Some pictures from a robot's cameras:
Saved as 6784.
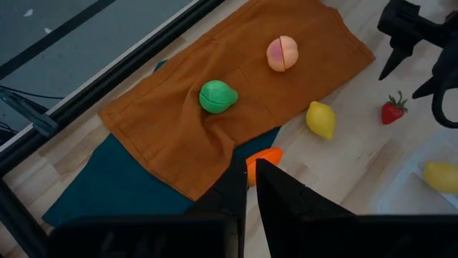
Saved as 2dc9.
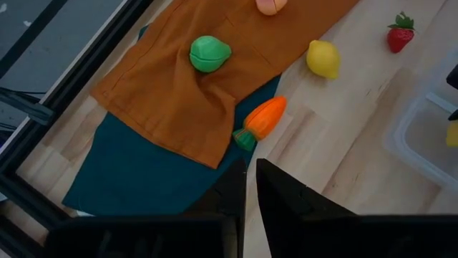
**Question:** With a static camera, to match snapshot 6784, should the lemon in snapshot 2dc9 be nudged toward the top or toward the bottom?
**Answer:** toward the bottom

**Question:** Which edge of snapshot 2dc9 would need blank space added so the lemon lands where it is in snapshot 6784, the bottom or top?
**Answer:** top

